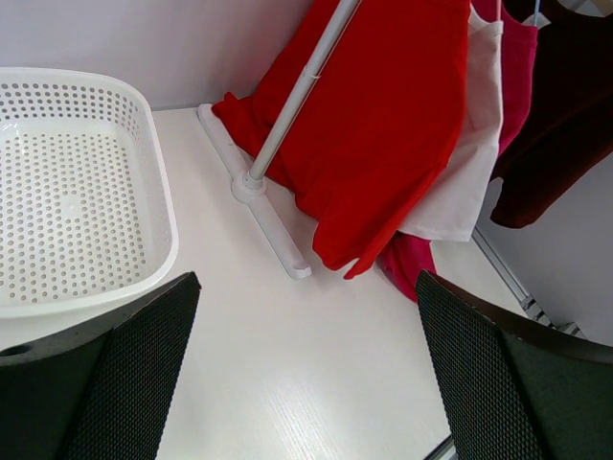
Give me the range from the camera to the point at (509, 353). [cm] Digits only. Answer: 8.0
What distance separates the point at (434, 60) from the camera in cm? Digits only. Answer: 38.7
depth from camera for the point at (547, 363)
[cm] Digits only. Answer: 6.7
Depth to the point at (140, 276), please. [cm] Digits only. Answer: 50.9
